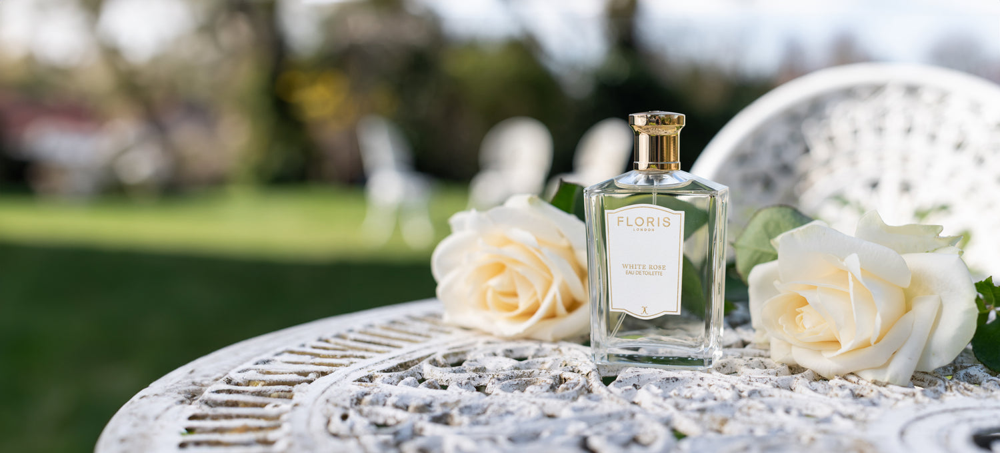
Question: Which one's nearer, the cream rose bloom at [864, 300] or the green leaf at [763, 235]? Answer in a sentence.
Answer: The nearer one is the cream rose bloom.

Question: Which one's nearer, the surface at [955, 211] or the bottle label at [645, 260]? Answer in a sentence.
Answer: The nearer one is the bottle label at [645, 260].

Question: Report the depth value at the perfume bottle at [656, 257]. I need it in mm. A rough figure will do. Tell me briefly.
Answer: About 534 millimetres.

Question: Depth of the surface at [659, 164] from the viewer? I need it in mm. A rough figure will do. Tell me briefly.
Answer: 531 millimetres or so.

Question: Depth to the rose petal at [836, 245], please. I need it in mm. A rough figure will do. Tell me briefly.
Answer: Depth: 491 millimetres.

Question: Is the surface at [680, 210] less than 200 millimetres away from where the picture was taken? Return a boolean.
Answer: False

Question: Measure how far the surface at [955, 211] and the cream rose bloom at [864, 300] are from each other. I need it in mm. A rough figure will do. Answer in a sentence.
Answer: I'd say 403 millimetres.

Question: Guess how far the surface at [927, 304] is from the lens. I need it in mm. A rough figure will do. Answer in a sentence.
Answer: It's about 482 millimetres away.

